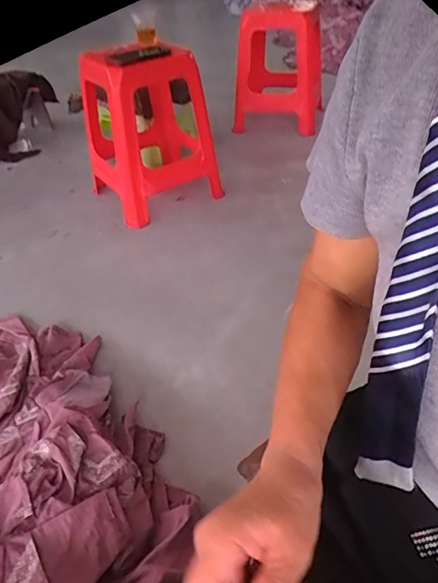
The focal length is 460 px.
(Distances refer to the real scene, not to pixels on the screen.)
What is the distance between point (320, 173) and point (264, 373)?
26.43 inches

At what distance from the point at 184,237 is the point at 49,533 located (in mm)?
922

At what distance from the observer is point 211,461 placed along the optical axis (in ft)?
2.54

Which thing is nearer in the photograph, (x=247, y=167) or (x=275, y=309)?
(x=275, y=309)

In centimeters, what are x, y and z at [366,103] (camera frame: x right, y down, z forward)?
(7.9, -10.0, 24.5)

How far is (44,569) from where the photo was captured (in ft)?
1.85

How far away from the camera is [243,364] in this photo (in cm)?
94.9

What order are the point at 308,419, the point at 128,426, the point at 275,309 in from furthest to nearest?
the point at 275,309
the point at 128,426
the point at 308,419

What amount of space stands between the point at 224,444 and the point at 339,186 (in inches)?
24.15

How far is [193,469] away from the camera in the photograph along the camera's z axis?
2.500 ft

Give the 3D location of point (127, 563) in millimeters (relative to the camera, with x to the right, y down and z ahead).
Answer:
(-121, 362, 612)

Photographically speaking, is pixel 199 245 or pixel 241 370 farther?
pixel 199 245

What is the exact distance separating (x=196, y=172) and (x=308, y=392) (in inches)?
44.38

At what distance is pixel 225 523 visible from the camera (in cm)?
25.6

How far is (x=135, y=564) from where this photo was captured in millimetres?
616

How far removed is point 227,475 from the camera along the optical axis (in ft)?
2.48

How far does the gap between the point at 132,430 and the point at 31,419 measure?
0.17 m

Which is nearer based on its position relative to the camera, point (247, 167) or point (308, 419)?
point (308, 419)

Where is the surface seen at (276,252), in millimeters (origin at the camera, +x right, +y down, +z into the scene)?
(162, -109, 1300)

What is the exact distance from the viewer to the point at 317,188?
0.30 metres

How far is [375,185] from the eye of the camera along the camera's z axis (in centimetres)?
24.1

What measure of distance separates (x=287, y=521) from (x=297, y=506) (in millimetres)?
13

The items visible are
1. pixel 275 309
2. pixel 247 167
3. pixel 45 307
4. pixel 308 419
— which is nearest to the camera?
pixel 308 419
